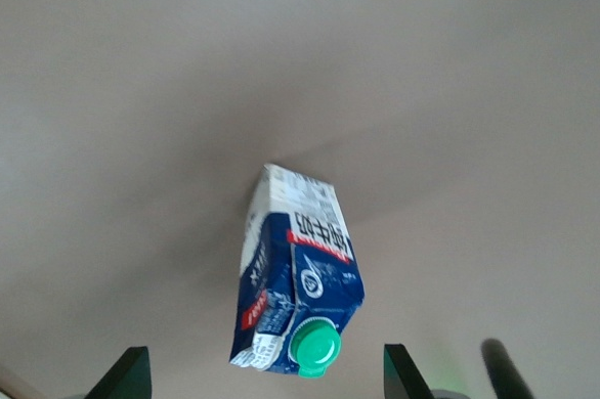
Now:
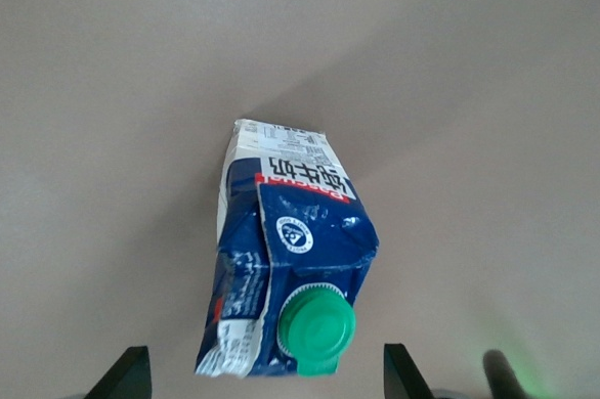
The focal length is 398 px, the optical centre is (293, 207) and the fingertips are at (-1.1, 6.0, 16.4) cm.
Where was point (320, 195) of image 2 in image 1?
[331, 256]
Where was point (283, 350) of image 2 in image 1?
[291, 357]
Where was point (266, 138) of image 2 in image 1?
[291, 189]
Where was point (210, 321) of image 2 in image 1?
[239, 327]
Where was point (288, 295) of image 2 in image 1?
[300, 323]
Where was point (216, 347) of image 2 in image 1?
[249, 349]
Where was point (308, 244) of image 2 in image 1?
[319, 291]
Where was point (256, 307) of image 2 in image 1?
[280, 328]
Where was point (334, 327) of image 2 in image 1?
[326, 348]
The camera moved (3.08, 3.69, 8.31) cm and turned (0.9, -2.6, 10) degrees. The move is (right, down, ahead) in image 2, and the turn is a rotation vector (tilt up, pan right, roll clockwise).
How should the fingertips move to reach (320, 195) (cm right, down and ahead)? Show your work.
Match in image 1: (331, 256)
Lens distortion: small
With the camera's turn undone = (331, 256) rotated by (-0.9, 2.6, -10) degrees = (358, 254)
Disparity in y = 254 - 195 = 59 px
Pixels from centre = 254 - 207 = 47 px
Depth = (focal length · move down - pixels from centre · move ahead) / disparity = (398 · 3.69 - 47 · 8.31) / 59 = (1468.62 - 390.57) / 59 = 1078.05 / 59 = 18.3 cm
Right of the camera = (x - centre x) · depth / focal length = (320 - 293) · 18.3 / 398 = 1.2 cm
Down from the camera = (y - centre y) · depth / focal length = (195 - 207) · 18.3 / 398 = -0.6 cm
From the fingertips = (right, down, depth) - fingertips = (1.2, -0.6, 18.3) - (-1.1, 6.0, 16.4) = (2.3, -6.6, 1.9) cm
Is that point where the fingertips would close? no
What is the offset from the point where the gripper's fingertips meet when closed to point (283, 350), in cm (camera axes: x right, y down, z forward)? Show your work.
Match in image 1: (291, 357)
Lens distortion: small
With the camera's turn undone = (291, 357) rotated by (-0.9, 2.6, -10) degrees = (336, 361)
Disparity in x = 336 - 283 = 53 px
Pixels from centre = 336 - 293 = 43 px
Depth = (focal length · move right - pixels from centre · move ahead) / disparity = (398 · 3.08 - 43 · 8.31) / 53 = (1225.84 - 357.33) / 53 = 868.51 / 53 = 16.4 cm
Right of the camera = (x - centre x) · depth / focal length = (283 - 293) · 16.4 / 398 = -0.4 cm
Down from the camera = (y - centre y) · depth / focal length = (350 - 207) · 16.4 / 398 = 5.9 cm
From the fingertips = (right, down, depth) - fingertips = (-0.4, 5.9, 16.4) - (-1.1, 6.0, 16.4) = (0.7, -0.1, 0.0) cm
Is that point where the fingertips would close? yes
